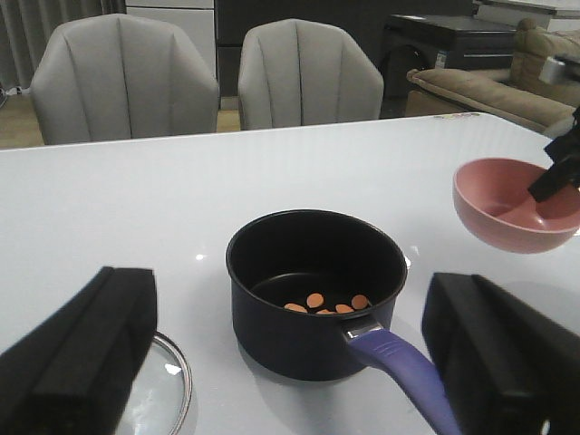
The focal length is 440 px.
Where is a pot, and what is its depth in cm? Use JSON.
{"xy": [291, 256], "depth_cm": 51.0}
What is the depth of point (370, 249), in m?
0.464
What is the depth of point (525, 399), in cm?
7.2
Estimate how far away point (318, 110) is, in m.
1.466
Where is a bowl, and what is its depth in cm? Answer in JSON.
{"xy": [496, 207], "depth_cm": 51.4}
